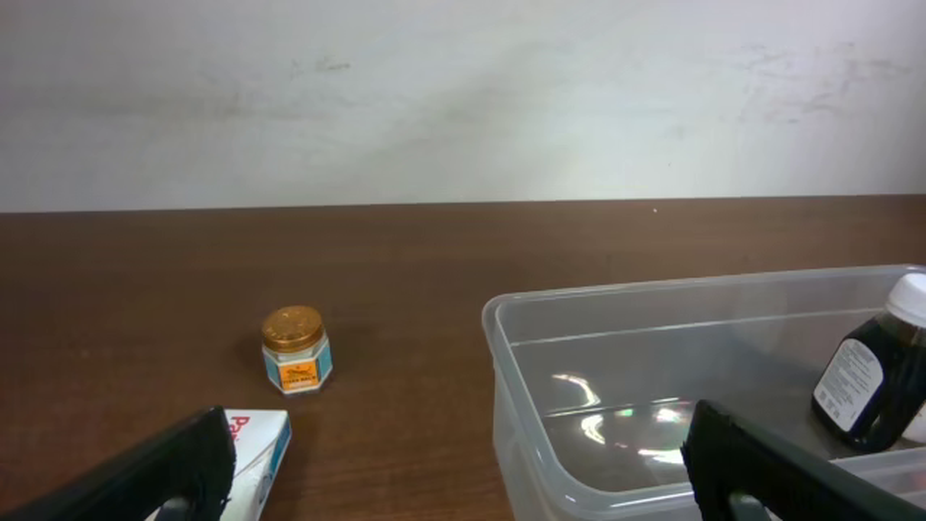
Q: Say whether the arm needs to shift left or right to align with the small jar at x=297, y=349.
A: Left.
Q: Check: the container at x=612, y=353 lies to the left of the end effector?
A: No.
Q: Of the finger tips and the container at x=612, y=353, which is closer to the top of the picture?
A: The container at x=612, y=353.
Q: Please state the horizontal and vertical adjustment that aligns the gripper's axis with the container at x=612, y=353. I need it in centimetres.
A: Right: 9.3 cm, down: 11.0 cm.
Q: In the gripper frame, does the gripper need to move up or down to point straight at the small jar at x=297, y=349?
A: Down.
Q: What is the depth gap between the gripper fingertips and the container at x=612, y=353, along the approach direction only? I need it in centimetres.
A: Around 16.9 cm.
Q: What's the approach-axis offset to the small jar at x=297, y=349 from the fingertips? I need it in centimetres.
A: Around 17.7 cm.
